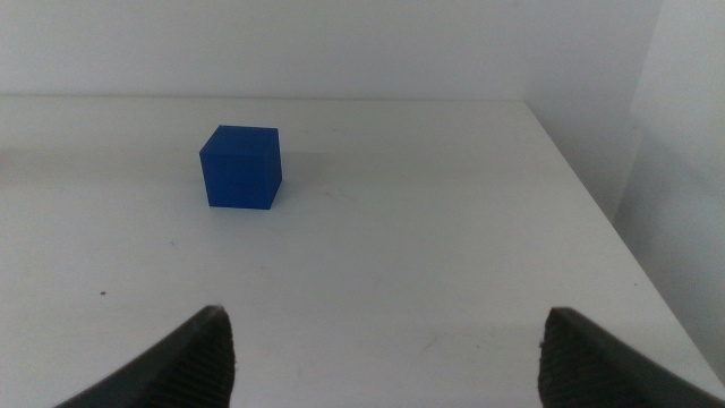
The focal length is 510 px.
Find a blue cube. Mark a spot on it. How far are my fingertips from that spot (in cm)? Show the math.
Where the fingertips would meet: pixel (391, 339), depth ≈ 11.9 cm
Blue cube: pixel (240, 151), depth ≈ 40.3 cm
Forward = object depth - fingertip depth = 40.3 - 11.9 = 28.4 cm
Right of the fingertips ≈ -10.3 cm
Down from the fingertips ≈ -7.2 cm
Distance = √(forward² + right² + down²) = √(28.4² + (-10.3)² + (-7.2)²) = 31.1 cm
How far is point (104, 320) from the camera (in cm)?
32.6
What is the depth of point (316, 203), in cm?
44.1
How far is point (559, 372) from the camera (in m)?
0.11
